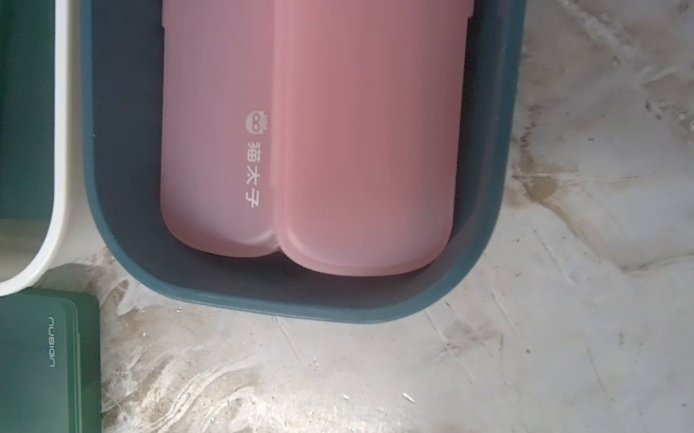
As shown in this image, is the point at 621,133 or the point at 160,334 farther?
the point at 160,334

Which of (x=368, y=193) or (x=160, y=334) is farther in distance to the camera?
(x=160, y=334)

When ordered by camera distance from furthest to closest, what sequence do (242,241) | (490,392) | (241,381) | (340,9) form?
(241,381) > (490,392) > (242,241) > (340,9)

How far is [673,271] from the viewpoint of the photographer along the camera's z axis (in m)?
0.206

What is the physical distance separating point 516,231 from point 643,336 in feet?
0.238

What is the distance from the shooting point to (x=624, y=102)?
208 millimetres

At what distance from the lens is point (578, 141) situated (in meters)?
0.212

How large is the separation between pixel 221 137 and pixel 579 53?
0.165 metres

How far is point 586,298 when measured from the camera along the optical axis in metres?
0.212

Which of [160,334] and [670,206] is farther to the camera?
[160,334]

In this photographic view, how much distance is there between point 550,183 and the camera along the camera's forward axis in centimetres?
21.4

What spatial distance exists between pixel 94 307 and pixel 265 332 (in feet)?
0.355

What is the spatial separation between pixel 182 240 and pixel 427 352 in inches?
5.28

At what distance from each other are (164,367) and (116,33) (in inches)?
6.66

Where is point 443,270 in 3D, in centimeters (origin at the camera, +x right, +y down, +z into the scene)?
(3.5, 1.9, 16.1)

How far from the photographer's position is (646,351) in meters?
0.208

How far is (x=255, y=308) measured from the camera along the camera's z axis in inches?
6.59

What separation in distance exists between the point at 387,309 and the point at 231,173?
0.088 m

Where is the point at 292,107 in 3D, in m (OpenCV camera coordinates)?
(-0.022, -0.039, 0.172)

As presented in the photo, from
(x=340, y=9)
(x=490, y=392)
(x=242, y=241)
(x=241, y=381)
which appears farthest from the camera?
(x=241, y=381)

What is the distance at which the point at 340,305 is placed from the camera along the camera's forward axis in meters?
0.164

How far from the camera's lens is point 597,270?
21.1 cm

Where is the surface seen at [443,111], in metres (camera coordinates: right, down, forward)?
(0.037, -0.038, 0.178)
